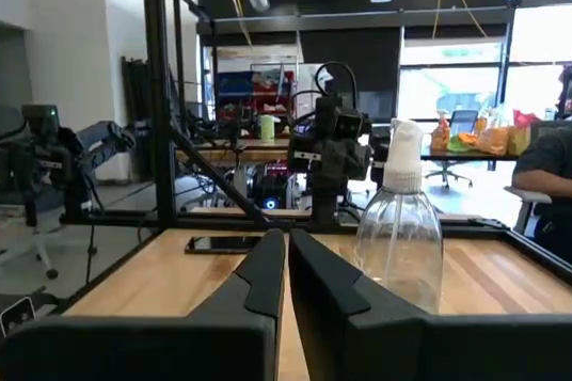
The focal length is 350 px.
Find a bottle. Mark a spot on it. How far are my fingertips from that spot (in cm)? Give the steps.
Where the fingertips would meet: pixel (294, 248), depth ≈ 10.9 cm
Bottle: pixel (398, 249), depth ≈ 29.5 cm
Ahead = object depth - fingertip depth = 29.5 - 10.9 = 18.6 cm
Right of the fingertips ≈ 10.7 cm
Down from the fingertips ≈ 3.3 cm
Distance = √(ahead² + right² + down²) = √(18.6² + 10.7² + 3.3²) = 21.7 cm
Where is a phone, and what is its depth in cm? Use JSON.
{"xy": [204, 245], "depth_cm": 68.8}
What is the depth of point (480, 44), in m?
3.824
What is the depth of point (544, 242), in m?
1.441
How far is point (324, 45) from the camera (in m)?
4.095
